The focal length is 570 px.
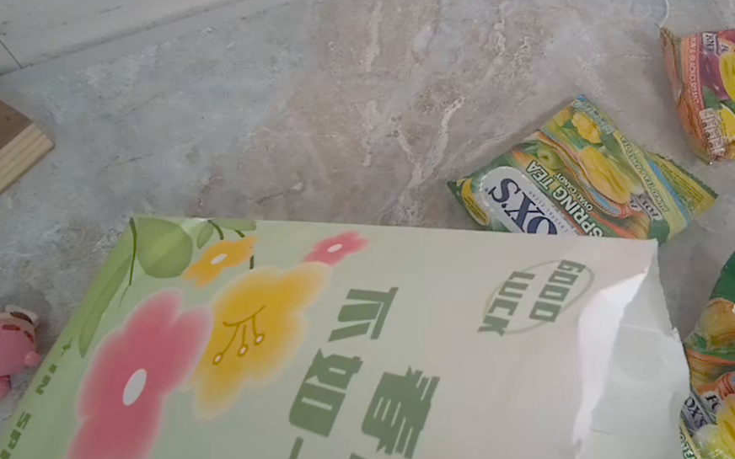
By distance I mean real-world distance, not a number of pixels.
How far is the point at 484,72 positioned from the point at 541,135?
0.092 meters

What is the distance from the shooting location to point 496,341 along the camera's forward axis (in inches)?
4.83

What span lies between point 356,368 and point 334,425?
13 mm

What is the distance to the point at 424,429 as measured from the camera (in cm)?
11.9

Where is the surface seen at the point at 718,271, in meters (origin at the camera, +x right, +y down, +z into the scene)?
(0.264, 0.031, 0.378)

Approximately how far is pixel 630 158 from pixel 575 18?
159 mm

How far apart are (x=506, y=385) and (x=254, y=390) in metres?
0.071

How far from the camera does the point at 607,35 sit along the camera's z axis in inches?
19.07

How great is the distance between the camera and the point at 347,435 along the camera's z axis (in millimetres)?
131

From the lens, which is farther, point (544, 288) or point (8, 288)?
point (8, 288)

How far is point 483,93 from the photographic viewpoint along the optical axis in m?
0.466

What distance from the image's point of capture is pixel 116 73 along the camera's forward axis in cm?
50.0

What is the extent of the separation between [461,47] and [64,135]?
0.305 metres

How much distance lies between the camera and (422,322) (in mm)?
139

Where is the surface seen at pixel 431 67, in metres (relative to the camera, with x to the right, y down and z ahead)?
(0.058, -0.129, 0.482)

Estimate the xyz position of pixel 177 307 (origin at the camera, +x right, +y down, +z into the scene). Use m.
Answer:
(-0.057, 0.023, 0.202)

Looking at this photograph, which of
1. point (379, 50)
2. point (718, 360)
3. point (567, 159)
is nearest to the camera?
point (718, 360)

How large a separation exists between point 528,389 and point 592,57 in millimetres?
439

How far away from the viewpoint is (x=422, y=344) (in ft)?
0.441

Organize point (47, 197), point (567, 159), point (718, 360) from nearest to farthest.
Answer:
point (718, 360) < point (567, 159) < point (47, 197)

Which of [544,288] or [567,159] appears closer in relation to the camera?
[544,288]

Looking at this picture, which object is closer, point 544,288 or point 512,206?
point 544,288

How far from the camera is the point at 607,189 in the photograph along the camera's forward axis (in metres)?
0.386
